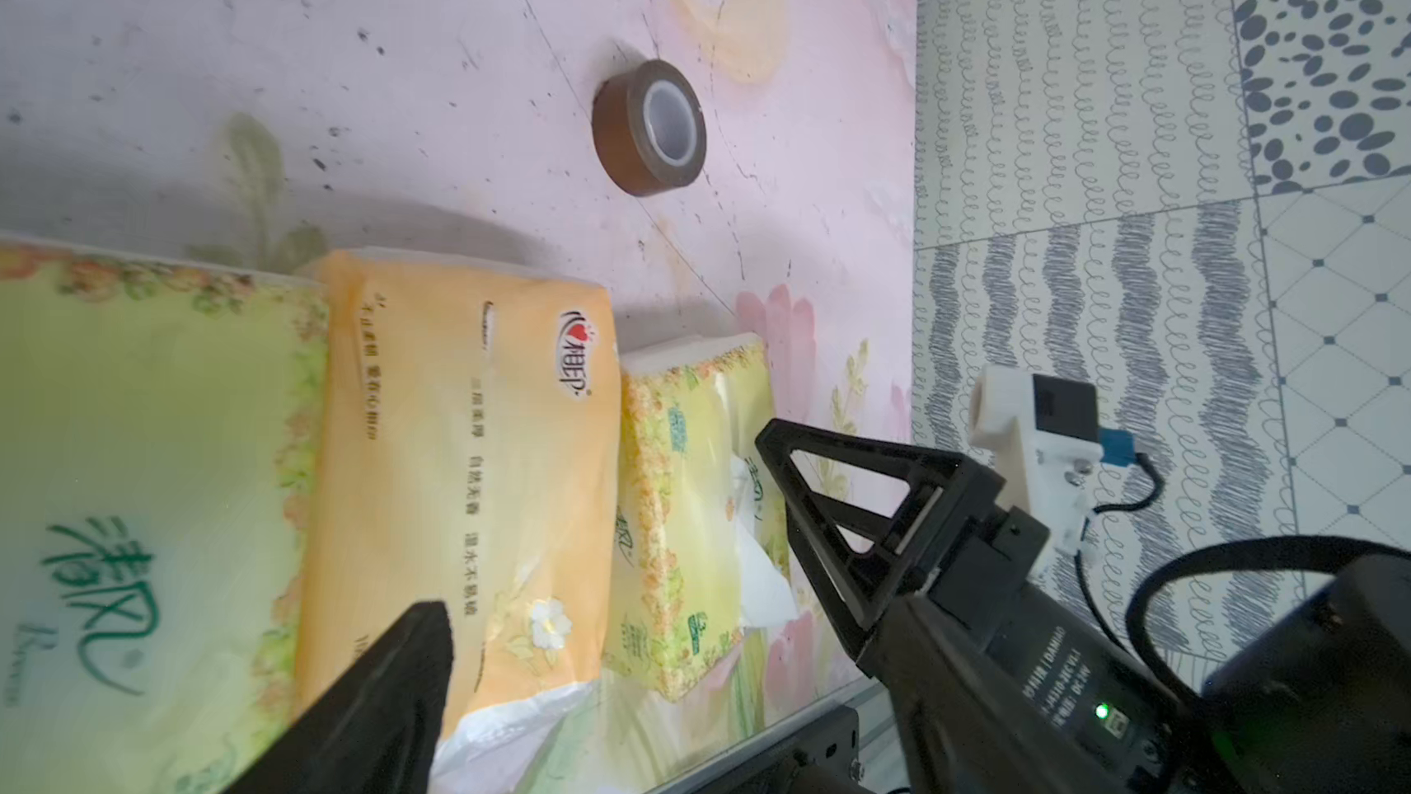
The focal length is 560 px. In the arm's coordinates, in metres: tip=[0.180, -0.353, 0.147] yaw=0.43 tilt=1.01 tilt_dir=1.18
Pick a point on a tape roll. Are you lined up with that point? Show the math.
Tape roll: at (648, 125)
Spot straight below the gripper: (436, 550)
Error right in the image ≈ 0.100 m
Error up in the image ≈ 0.155 m
Image right, in the arm's axes = (cos(yaw), sin(yaw)) = (cos(0.43), sin(0.43)) = (0.909, 0.417)
Image up, in the arm's axes = (-sin(yaw), cos(yaw)) = (-0.417, 0.909)
Move = error right × image right + error up × image up = 0.100 × (0.909, 0.417) + 0.155 × (-0.417, 0.909) = (0.026, 0.183) m
Target = tip + move = (0.180, -0.353) + (0.026, 0.183) = (0.206, -0.170) m
Length of the move = √(0.026² + 0.183²) = 0.185 m
Lined up (within 0.02 m)? 0.185 ≥ 0.02, so no
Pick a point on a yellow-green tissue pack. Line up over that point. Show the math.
Yellow-green tissue pack: at (104, 389)
Spot straight below the gripper: (436, 550)
Error right in the image ≈ -0.067 m
Error up in the image ≈ 0.038 m
Image right, in the arm's axes = (cos(yaw), sin(yaw)) = (cos(0.43), sin(0.43)) = (0.909, 0.417)
Image up, in the arm's axes = (-sin(yaw), cos(yaw)) = (-0.417, 0.909)
Move = error right × image right + error up × image up = -0.067 × (0.909, 0.417) + 0.038 × (-0.417, 0.909) = (-0.077, 0.007) m
Target = tip + move = (0.180, -0.353) + (-0.077, 0.007) = (0.103, -0.346) m
Length of the move = √((-0.077)² + 0.007²) = 0.077 m
Lined up to begin with (within 0.02 m)? 0.077 ≥ 0.02, so no
